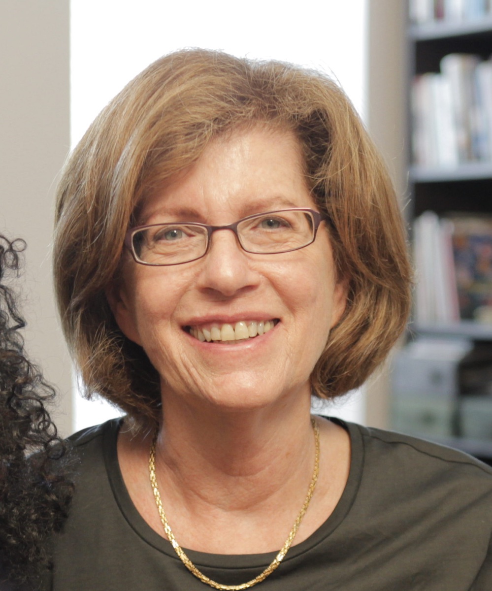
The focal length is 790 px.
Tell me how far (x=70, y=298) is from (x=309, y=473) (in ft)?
1.76

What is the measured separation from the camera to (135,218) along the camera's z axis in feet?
4.29

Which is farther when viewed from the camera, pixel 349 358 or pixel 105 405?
pixel 105 405

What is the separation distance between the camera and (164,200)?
1277mm

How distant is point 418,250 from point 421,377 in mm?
513

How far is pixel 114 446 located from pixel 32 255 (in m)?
0.42

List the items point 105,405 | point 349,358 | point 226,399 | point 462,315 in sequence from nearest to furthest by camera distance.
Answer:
point 226,399 → point 349,358 → point 105,405 → point 462,315

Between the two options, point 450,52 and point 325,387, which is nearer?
point 325,387

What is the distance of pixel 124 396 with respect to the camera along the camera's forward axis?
59.2 inches

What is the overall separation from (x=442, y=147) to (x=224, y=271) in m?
2.18

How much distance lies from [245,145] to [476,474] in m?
0.73

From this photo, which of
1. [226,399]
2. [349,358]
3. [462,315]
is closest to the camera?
[226,399]

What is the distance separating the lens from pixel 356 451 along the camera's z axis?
1.48 m

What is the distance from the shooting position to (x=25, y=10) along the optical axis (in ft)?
5.11

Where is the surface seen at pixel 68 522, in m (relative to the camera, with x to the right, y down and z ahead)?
(-0.30, 0.39, 1.36)

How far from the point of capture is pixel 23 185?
1575mm

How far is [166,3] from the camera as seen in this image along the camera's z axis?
8.00 feet

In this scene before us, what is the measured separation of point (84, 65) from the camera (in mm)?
2059

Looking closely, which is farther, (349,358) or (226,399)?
(349,358)

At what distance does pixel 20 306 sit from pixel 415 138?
233 cm

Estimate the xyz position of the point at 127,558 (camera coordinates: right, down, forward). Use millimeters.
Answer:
(-197, 437, 1318)

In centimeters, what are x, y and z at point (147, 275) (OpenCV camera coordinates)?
(-16, -3, 129)

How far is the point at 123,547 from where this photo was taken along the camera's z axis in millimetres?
1329
